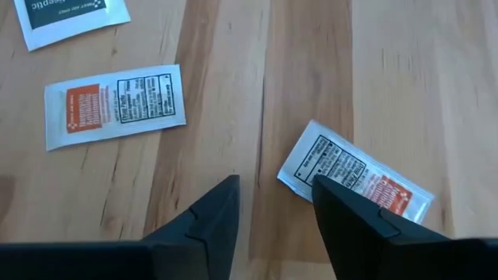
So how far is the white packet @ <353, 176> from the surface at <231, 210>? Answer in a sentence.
The distance separating the white packet @ <353, 176> and the surface at <231, 210> is roughly 60 millimeters.
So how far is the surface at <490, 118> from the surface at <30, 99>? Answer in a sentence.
The distance separating the surface at <490, 118> and the surface at <30, 99> is roughly 218 millimeters.
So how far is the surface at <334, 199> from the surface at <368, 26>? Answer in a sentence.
The distance separating the surface at <334, 199> and the surface at <368, 26> is roughly 99 millimeters.
